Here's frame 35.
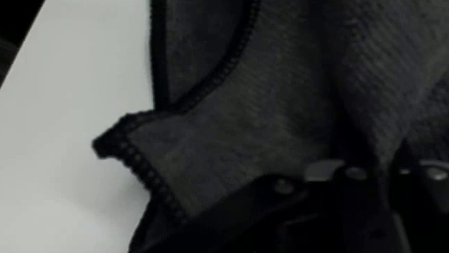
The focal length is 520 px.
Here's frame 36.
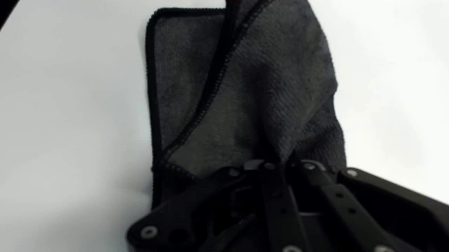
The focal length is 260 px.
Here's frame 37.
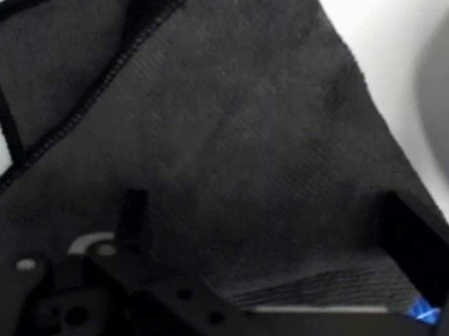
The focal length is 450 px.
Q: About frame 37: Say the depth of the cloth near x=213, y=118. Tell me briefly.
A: The cloth near x=213, y=118 is at a depth of 160 mm.
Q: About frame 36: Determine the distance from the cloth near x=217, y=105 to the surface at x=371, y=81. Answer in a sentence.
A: The estimated distance from the surface at x=371, y=81 to the cloth near x=217, y=105 is 125 mm.
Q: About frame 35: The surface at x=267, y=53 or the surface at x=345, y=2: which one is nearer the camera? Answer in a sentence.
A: Of the surface at x=267, y=53 and the surface at x=345, y=2, the shallower in depth is the surface at x=345, y=2.
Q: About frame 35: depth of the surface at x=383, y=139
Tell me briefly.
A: The depth of the surface at x=383, y=139 is 127 mm.
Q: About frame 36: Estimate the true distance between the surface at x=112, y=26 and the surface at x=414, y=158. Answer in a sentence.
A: From the surface at x=112, y=26 to the surface at x=414, y=158 it is 242 mm.
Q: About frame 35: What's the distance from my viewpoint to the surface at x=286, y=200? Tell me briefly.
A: The camera depth at the surface at x=286, y=200 is 116 mm.
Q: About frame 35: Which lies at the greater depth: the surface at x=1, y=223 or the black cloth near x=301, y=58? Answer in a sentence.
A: Of the surface at x=1, y=223 and the black cloth near x=301, y=58, the more distant from the viewpoint is the surface at x=1, y=223.
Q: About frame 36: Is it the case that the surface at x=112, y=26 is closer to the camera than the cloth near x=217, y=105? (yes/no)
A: no
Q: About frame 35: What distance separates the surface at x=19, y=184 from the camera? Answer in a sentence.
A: From where the picture was taken, the surface at x=19, y=184 is about 214 mm away.
